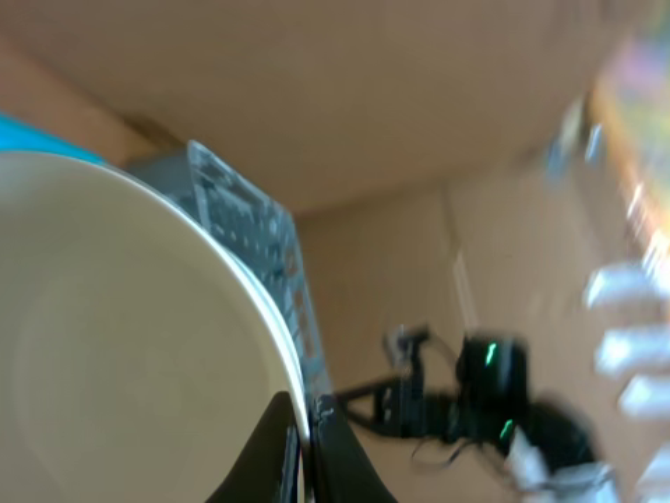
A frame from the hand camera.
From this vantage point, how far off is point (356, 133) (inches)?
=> Around 30.3in.
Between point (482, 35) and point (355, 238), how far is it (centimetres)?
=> Around 71.2cm.
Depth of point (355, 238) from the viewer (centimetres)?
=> Around 123.3cm.
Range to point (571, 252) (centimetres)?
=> Around 117.4cm.
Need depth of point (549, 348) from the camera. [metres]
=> Around 1.119m.
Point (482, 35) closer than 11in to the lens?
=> No.
